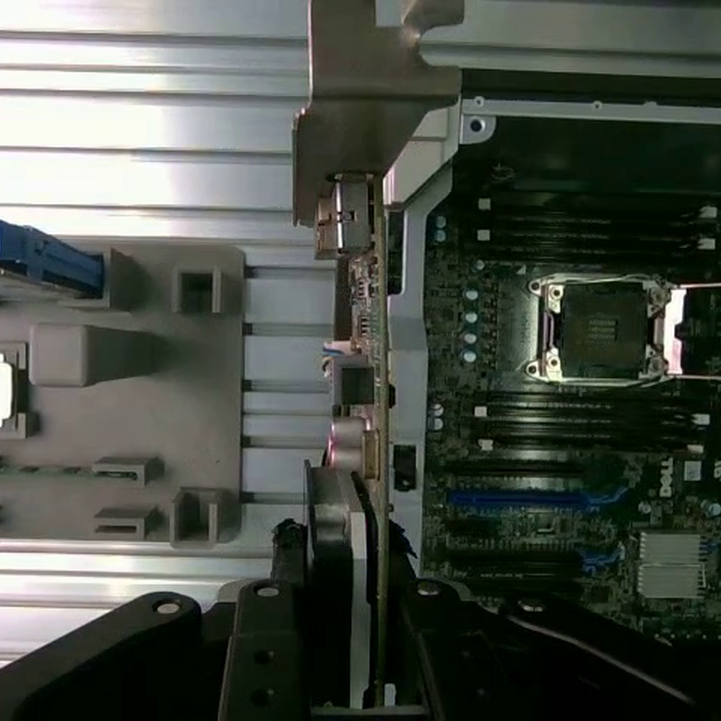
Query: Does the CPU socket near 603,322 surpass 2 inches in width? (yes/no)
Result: yes
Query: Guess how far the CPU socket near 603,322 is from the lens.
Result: 395 millimeters
